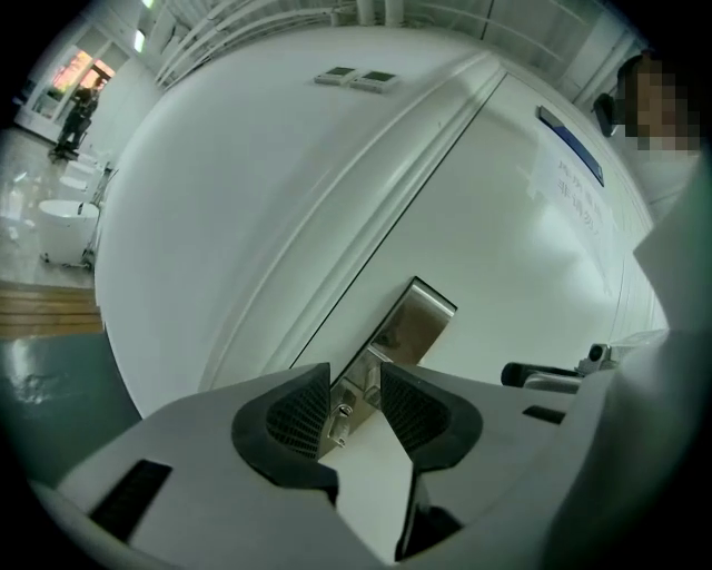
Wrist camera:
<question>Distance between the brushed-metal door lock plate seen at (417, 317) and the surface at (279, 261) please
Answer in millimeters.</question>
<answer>183</answer>
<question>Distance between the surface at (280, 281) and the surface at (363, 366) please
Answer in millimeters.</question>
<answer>148</answer>
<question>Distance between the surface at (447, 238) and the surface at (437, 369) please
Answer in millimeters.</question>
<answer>172</answer>
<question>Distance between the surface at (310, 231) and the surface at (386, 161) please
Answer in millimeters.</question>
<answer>141</answer>
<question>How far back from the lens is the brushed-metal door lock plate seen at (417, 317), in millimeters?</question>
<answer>190</answer>
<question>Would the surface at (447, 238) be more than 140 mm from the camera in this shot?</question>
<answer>Yes</answer>
